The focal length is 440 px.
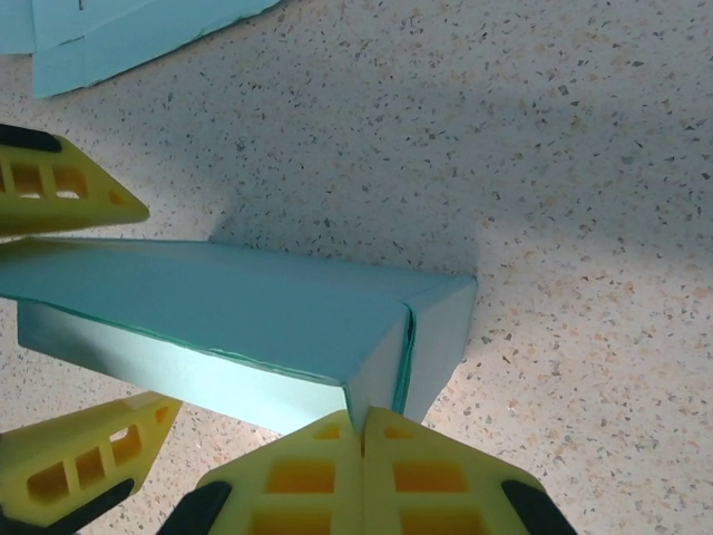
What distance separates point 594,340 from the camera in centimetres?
18.1

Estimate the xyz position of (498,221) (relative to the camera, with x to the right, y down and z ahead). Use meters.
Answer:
(0.063, -0.023, 0.196)

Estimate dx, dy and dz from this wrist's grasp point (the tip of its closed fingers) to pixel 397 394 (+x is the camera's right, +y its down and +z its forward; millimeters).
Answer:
(9, -2, 23)

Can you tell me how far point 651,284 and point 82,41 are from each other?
368mm

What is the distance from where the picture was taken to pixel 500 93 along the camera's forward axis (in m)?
0.196

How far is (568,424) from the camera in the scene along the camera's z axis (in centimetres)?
18.4

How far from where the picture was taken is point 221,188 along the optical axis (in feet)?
0.830

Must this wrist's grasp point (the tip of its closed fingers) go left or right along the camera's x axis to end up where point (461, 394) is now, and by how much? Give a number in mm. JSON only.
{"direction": "right", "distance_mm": 46}

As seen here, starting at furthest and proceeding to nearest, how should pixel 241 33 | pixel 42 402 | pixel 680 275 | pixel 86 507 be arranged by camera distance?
pixel 42 402, pixel 241 33, pixel 680 275, pixel 86 507

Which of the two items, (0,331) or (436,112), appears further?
(0,331)

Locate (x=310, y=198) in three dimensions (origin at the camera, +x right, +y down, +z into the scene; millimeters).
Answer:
(-25, -39, 231)

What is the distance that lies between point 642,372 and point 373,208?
0.136m

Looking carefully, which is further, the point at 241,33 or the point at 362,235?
the point at 241,33

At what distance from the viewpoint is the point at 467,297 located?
0.181 meters

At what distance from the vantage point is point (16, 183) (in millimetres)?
132

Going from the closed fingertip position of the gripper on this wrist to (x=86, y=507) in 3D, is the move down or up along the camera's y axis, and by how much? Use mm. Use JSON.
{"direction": "down", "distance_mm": 36}

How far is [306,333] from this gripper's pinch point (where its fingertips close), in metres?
0.025

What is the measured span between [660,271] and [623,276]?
1.3 cm

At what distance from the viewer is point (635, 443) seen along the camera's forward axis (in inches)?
6.88

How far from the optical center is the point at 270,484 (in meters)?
0.066

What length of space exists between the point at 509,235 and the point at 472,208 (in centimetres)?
2.1

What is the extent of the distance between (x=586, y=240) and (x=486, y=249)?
1.62 inches

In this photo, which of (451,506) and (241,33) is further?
(241,33)

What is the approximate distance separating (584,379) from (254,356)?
0.151 meters

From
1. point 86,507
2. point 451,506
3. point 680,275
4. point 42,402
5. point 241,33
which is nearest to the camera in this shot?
point 451,506

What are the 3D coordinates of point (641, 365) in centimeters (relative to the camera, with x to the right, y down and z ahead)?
(11.4, 3.8, 17.5)

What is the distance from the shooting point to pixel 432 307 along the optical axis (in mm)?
132
